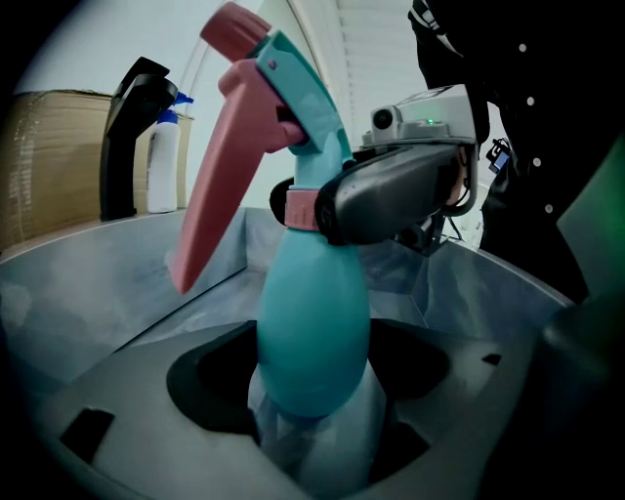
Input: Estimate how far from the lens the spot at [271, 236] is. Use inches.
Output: 10.7 inches
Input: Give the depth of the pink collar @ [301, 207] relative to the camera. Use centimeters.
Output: 4.5 centimeters
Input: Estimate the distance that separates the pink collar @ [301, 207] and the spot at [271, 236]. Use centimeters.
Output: 23.9 centimeters
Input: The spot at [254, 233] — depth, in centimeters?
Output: 27.9 centimeters
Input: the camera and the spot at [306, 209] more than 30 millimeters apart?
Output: yes
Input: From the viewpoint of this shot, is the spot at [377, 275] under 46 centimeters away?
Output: yes
